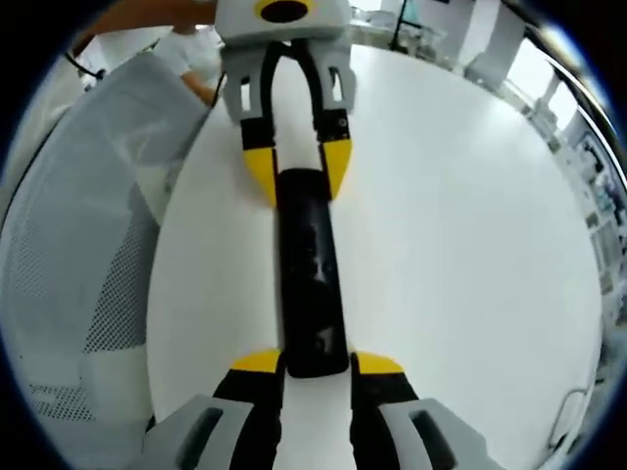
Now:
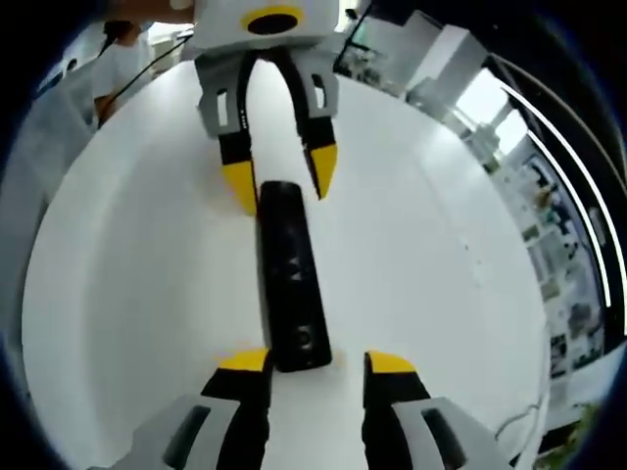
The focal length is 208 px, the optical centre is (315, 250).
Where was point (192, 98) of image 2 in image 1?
hidden
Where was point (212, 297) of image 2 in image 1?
[463, 272]
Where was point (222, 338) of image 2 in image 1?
[474, 303]
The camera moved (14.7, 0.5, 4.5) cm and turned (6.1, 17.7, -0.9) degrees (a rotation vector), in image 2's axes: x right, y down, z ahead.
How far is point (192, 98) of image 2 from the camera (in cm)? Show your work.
In image 1: hidden, so can't triangulate
Estimated depth ≈ 23.0 cm
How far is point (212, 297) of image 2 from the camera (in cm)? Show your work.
In image 1: (463, 272)
Lens distortion: too large to triangulate
Estimated depth ≈ 12.6 cm
